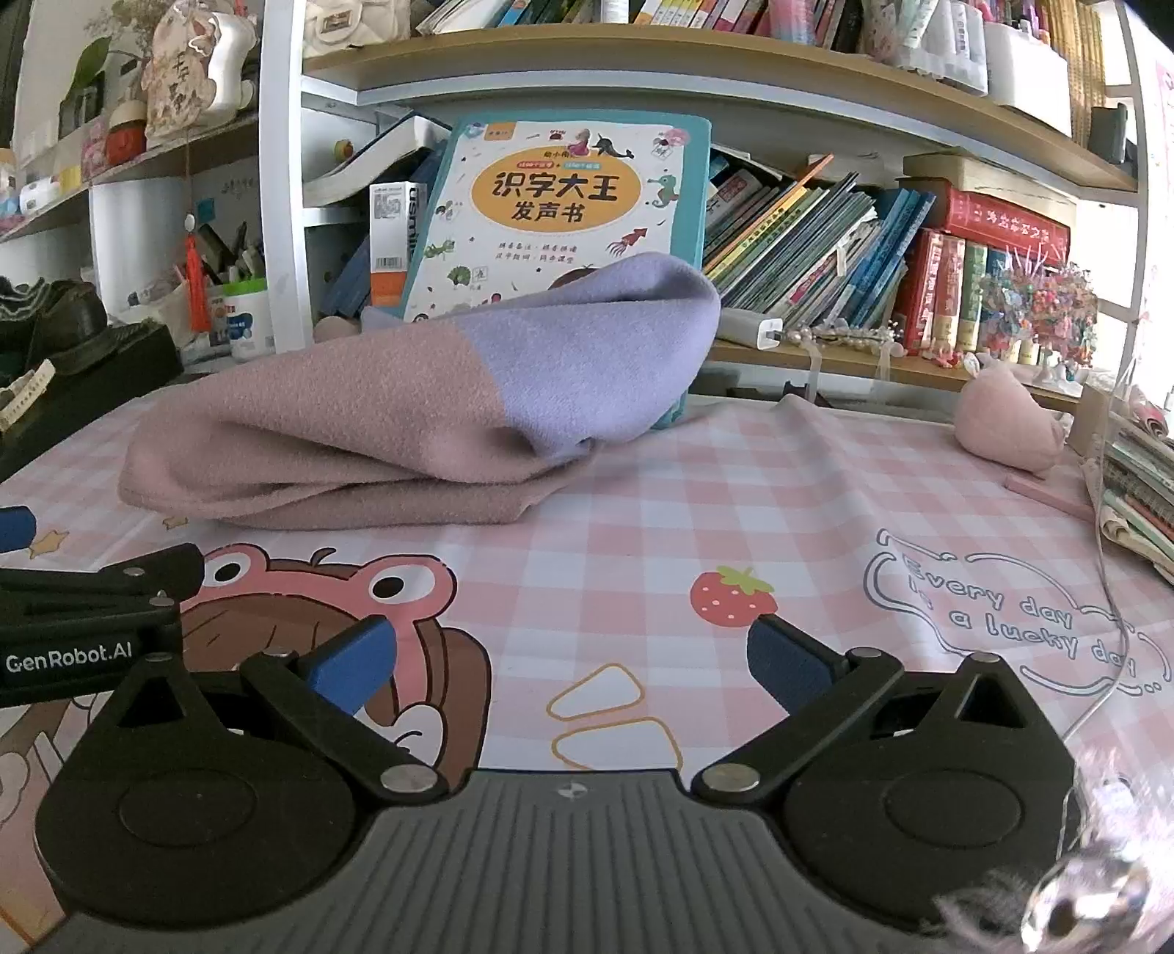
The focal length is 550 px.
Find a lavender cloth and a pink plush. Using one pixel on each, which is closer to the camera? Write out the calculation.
Lavender cloth: at (458, 419), depth ≈ 22.6 cm
Pink plush: at (1000, 425), depth ≈ 33.6 cm
Depths: 22.6 < 33.6
Closer to the camera: lavender cloth
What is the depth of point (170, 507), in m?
0.217
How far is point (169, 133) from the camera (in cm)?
38.7
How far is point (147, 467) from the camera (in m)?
0.209
